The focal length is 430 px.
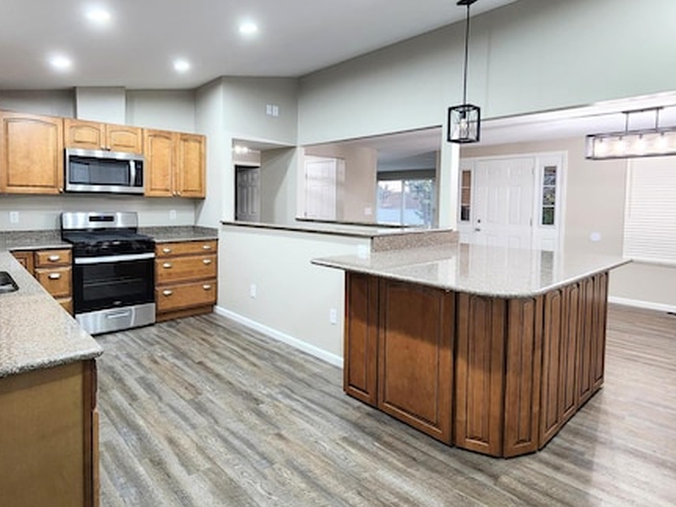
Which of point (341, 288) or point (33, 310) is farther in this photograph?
point (341, 288)

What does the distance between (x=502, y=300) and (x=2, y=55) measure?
4272mm

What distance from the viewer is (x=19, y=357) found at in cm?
114

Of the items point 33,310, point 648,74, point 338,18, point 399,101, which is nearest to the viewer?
point 33,310

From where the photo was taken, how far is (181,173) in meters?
4.77

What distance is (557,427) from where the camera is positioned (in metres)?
2.65

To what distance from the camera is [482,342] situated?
7.63 feet

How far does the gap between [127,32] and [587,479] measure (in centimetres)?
407

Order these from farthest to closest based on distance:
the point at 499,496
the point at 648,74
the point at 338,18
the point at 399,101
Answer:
the point at 399,101 → the point at 338,18 → the point at 648,74 → the point at 499,496

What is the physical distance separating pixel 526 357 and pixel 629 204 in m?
4.76

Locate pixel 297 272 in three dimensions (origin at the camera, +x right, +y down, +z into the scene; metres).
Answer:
(-0.38, 0.16, 3.90)

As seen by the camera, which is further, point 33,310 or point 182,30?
point 182,30

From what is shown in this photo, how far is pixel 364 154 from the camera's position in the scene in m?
6.88

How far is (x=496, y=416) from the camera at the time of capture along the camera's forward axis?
7.69 feet

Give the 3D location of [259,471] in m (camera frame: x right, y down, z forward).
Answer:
(-0.39, 1.06, 2.15)

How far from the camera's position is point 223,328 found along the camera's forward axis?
4.36 metres

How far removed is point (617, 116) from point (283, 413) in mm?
4655

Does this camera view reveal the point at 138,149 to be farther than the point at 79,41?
Yes

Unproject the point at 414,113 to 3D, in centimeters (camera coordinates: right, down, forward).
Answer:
(71, -132, 397)

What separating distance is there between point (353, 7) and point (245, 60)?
4.72ft

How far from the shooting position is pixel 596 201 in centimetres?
615

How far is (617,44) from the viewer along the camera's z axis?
2.86m

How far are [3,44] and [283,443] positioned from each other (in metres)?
3.62
